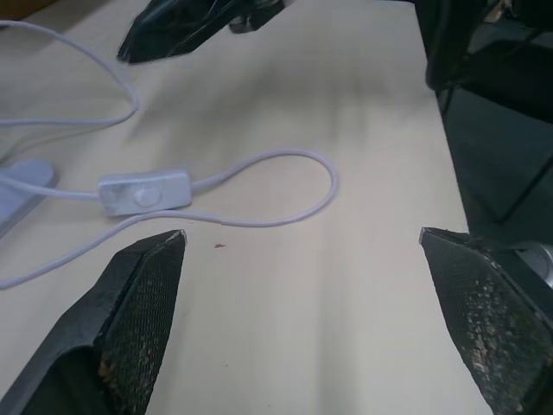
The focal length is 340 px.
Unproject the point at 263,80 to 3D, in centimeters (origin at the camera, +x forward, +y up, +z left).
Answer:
(35.8, 13.5, 1.3)

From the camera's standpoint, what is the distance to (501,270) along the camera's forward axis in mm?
67

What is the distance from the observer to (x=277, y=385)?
165mm

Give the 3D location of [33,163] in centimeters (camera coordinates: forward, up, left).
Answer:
(25.4, 3.4, 18.4)

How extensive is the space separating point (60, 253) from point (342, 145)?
0.221 meters

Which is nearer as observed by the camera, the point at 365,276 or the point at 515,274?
the point at 515,274

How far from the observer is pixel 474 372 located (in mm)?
76

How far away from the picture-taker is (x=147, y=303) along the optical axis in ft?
0.239

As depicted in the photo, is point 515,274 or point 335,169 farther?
point 335,169

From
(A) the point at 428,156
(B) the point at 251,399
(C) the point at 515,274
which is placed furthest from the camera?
(A) the point at 428,156

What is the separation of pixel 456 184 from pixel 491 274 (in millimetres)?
214

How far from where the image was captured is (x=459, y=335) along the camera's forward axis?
0.082 m

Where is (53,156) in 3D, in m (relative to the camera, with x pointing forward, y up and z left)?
(0.267, 0.041, 0.177)

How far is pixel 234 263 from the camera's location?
0.684 ft

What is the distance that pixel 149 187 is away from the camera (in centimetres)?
23.3

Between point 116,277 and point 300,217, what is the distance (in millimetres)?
171

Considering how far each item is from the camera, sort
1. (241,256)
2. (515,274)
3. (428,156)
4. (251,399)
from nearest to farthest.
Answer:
(515,274), (251,399), (241,256), (428,156)

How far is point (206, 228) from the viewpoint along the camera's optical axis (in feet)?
0.738

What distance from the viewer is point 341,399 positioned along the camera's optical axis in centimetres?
16.2

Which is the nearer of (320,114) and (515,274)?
(515,274)

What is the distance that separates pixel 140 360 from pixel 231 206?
173 mm

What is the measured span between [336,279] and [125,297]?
155mm

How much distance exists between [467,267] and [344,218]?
6.18 inches
